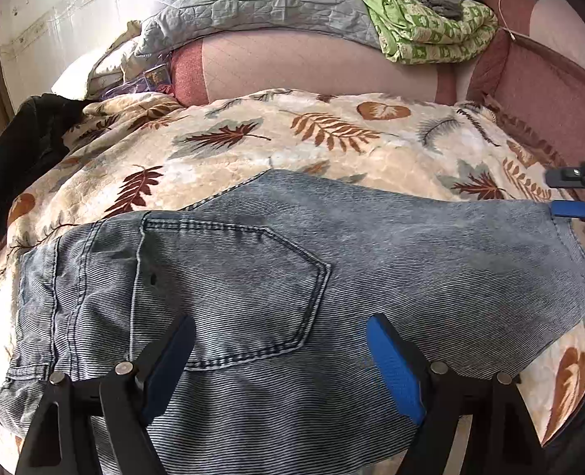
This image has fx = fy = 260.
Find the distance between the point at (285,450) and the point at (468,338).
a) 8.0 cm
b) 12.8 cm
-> b) 12.8 cm
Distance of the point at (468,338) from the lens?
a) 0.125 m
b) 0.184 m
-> a) 0.125 m
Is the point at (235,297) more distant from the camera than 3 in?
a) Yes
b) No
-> a) Yes
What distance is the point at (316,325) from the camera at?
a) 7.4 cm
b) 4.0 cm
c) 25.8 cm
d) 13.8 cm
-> d) 13.8 cm
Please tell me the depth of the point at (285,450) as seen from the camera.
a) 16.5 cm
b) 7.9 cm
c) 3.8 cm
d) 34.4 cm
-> b) 7.9 cm
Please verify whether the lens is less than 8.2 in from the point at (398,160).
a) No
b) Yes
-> a) No
